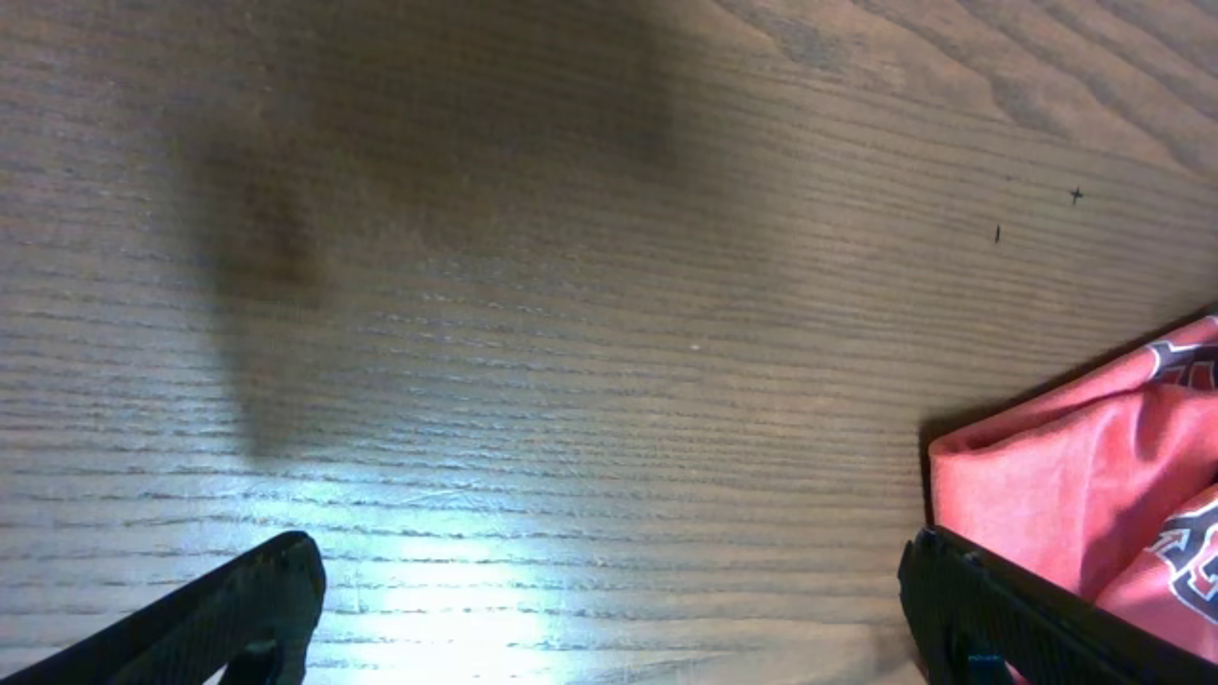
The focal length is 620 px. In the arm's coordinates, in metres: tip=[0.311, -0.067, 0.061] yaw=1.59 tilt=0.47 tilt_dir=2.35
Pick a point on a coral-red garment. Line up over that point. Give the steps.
Coral-red garment: at (1062, 478)
Spot straight below the gripper: (514, 435)
Offset right in the image ≈ 0.189 m
Offset up in the image ≈ -0.028 m
Image right, in the arm's axes = (cos(yaw), sin(yaw)) = (cos(1.59), sin(1.59)) = (-0.019, 1.000)
Image up, in the arm's axes = (-sin(yaw), cos(yaw)) = (-1.000, -0.019)
Move = offset right · image right + offset up · image up = 0.189 · (-0.019, 1.000) + (-0.028) · (-1.000, -0.019) = (0.024, 0.190) m
Target = tip + move = (0.311, -0.067) + (0.024, 0.190) = (0.335, 0.123) m
Distance to move = √(0.024² + 0.190²) = 0.192 m
Already lined up (within 0.02 m)? 0.192 ≥ 0.02, so no
